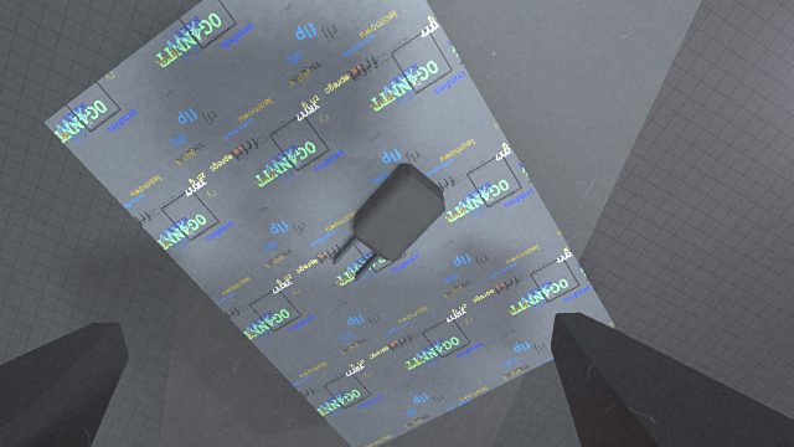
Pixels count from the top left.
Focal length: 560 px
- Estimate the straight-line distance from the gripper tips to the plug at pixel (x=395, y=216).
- 9.8 cm
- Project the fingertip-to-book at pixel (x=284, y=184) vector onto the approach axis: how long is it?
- 11.7 cm
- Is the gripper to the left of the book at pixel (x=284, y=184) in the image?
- no
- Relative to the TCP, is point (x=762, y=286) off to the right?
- yes
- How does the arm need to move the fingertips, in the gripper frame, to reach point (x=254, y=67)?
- left by 3.9 cm, up by 4.1 cm, forward by 11.9 cm
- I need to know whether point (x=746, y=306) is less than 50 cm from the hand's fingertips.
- yes
